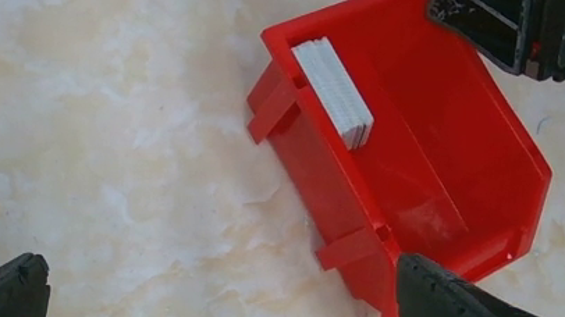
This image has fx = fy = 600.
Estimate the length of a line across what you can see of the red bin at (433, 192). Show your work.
Real size ≈ 12.9 cm
Opposite edges: (303, 200), (492, 80)
Size in pixels = √((492 - 303)² + (200 - 80)²) = 224 px
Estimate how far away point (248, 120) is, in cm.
39.0
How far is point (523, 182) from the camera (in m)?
0.348
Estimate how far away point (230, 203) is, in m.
0.370
